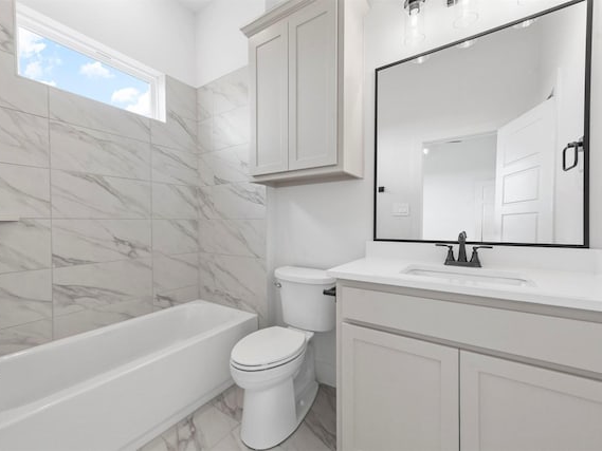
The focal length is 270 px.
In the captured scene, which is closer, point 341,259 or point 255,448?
point 255,448

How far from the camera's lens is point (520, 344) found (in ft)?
2.81

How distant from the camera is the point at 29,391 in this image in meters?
1.36

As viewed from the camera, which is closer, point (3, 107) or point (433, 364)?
point (433, 364)

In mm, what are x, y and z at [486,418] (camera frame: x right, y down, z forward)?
(600, 631, 916)

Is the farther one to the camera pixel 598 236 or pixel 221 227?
pixel 221 227

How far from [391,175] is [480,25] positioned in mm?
809

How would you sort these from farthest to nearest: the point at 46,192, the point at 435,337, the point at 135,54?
the point at 135,54, the point at 46,192, the point at 435,337

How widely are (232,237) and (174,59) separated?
1.58 m

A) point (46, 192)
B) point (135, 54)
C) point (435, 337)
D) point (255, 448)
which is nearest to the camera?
point (435, 337)

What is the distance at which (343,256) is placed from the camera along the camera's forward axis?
1.78 m

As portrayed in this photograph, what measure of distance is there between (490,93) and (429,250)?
82 centimetres

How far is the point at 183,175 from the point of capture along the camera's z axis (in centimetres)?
230

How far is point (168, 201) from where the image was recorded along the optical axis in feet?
7.19

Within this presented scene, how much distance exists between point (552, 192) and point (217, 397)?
6.84 feet

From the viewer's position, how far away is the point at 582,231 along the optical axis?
117cm

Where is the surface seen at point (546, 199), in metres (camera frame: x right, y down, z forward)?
(1.08, -0.12, 1.25)

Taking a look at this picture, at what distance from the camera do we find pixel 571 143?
3.90 ft

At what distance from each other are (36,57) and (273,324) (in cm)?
233

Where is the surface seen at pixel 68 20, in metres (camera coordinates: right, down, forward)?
(-1.46, -1.28, 1.63)

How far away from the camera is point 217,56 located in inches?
88.7

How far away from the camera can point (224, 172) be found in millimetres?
2214

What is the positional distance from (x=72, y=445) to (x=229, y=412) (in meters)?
0.74
